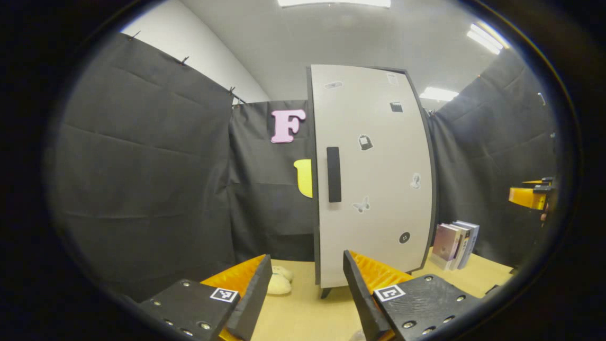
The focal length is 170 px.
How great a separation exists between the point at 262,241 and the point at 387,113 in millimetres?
1190

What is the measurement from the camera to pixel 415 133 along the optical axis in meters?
0.412

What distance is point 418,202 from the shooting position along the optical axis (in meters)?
0.395

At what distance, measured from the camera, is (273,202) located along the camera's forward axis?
1175mm

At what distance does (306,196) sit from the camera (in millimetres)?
1196

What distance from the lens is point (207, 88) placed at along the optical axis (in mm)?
1029

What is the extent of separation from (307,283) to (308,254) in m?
0.494

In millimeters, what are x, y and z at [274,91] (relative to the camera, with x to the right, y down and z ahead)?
(-587, -1874, 3150)

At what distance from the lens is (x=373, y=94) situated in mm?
419

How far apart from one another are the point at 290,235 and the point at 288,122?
1.040 m

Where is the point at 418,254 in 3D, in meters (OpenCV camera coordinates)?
(0.366, 0.308, 0.381)

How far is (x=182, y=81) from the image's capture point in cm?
76.7

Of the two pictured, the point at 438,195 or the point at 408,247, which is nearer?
the point at 408,247

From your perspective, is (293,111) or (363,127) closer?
(363,127)

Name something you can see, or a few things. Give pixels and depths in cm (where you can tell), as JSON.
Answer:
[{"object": "cabinet", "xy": [371, 173], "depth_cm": 39.8}, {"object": "table", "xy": [302, 317]}, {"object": "dark vertical handle", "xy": [334, 173]}]

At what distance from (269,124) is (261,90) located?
210.3 centimetres

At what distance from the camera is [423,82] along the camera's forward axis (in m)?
2.100

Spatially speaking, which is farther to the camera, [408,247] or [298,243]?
[298,243]
